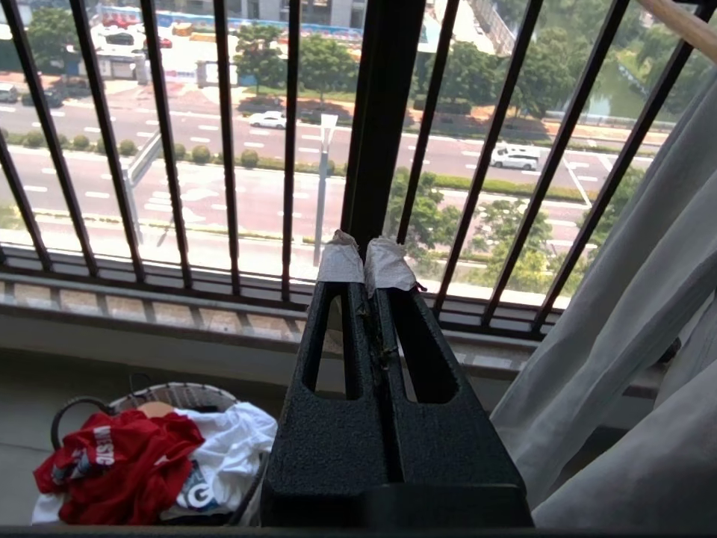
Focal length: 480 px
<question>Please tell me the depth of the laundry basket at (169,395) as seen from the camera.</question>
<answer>Approximately 0.990m.</answer>
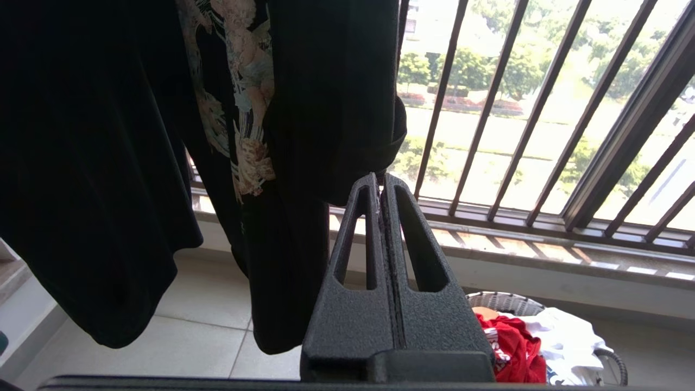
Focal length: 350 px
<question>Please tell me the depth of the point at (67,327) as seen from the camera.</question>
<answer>Approximately 1.123m.</answer>
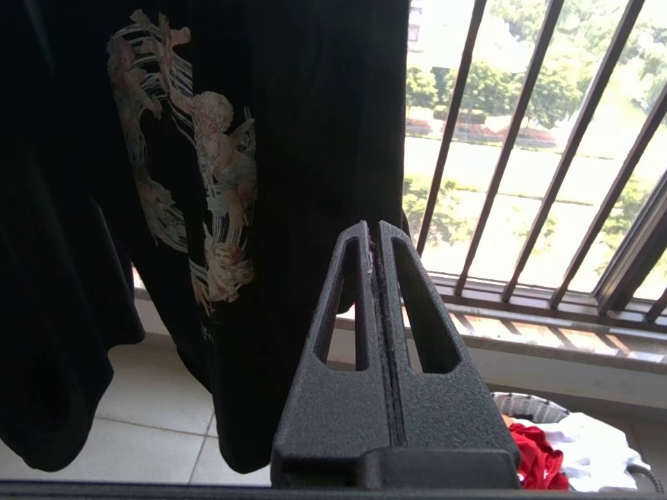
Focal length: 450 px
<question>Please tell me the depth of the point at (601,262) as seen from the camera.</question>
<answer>Approximately 1.149m.</answer>
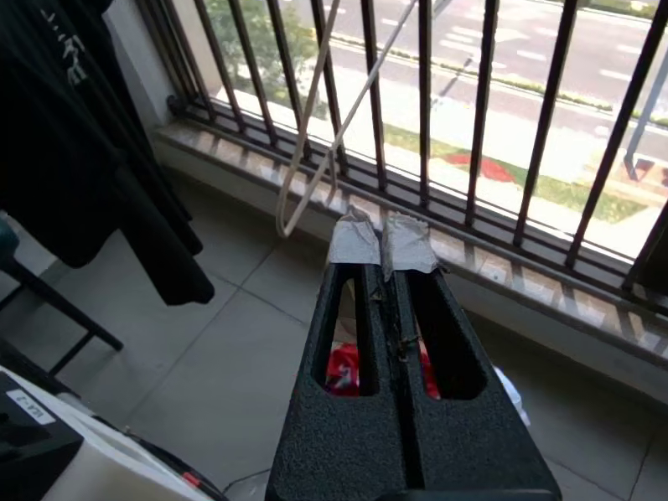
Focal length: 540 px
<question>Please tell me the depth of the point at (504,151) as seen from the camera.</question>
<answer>Approximately 1.156m.</answer>
